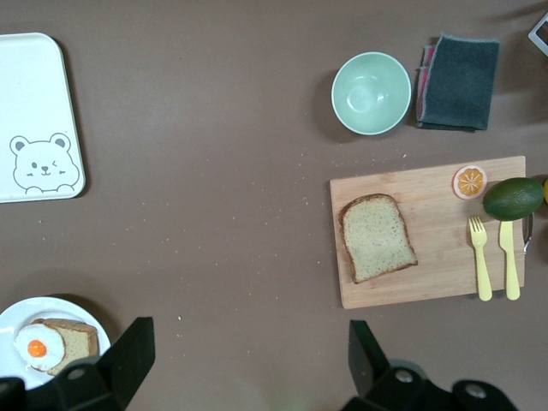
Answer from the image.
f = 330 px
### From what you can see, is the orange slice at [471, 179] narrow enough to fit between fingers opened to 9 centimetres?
Yes.

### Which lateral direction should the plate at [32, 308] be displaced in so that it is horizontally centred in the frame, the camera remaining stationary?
Right.

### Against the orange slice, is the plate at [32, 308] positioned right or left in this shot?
Left.

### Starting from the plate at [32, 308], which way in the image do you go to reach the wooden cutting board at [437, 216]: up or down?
Up.

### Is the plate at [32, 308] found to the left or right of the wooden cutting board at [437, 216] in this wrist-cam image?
Left.

